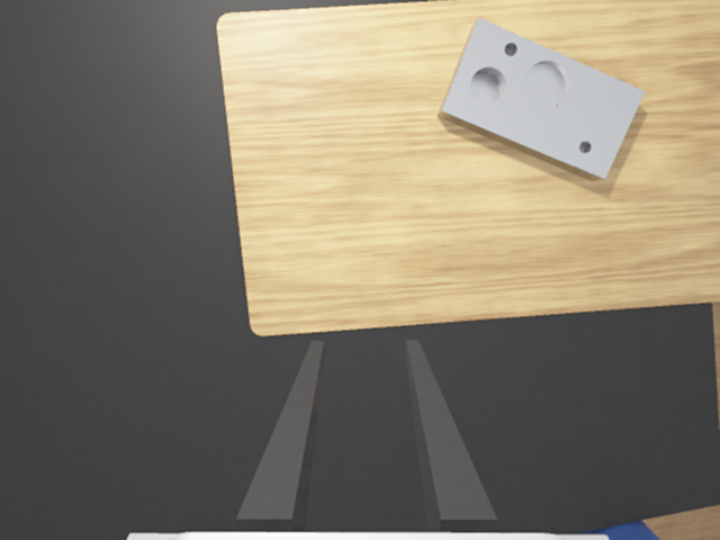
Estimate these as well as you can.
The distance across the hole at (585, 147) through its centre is 1.1 cm.
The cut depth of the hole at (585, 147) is 1.0 cm.
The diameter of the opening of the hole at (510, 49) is 1.1 cm.
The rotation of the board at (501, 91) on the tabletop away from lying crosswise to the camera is 21°.
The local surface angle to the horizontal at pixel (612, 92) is 0°.
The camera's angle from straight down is 8°.
